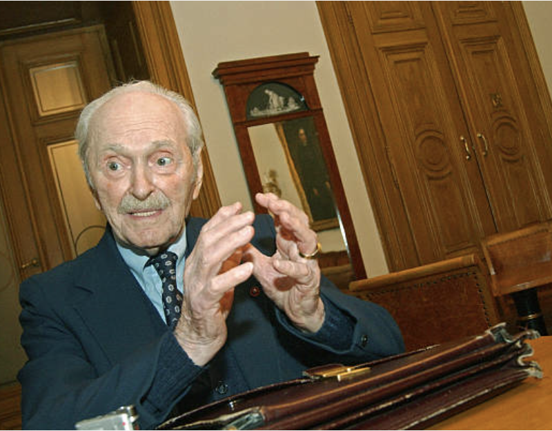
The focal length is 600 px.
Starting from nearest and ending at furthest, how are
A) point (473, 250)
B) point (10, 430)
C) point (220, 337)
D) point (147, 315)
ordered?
point (220, 337), point (147, 315), point (10, 430), point (473, 250)

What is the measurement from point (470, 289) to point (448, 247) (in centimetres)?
256

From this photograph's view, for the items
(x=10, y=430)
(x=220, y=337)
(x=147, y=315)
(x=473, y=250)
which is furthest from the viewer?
(x=473, y=250)

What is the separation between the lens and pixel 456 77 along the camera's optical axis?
213 inches

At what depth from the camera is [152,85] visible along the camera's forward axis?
1650 millimetres

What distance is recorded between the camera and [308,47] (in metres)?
4.81

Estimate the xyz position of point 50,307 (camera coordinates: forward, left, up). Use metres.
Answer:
(1.38, 0.52, -0.21)

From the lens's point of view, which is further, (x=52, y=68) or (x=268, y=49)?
(x=52, y=68)

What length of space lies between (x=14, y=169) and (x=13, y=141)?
26 centimetres

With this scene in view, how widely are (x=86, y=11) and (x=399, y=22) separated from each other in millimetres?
2881

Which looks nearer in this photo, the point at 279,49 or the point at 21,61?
the point at 279,49

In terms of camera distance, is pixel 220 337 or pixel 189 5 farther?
pixel 189 5

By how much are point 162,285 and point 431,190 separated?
400 cm

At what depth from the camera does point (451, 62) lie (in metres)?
5.42

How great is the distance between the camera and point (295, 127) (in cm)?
450

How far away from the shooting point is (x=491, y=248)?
11.1 feet

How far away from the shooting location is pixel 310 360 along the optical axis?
1.46 metres

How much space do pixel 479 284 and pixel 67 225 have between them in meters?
4.07

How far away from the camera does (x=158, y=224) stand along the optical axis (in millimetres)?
1446

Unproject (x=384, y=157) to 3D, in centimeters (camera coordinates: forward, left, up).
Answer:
(494, -89, 48)

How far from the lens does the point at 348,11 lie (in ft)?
16.5

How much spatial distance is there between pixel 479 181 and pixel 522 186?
1.85 feet

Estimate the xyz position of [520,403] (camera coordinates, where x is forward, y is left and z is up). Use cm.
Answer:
(77, -32, -24)
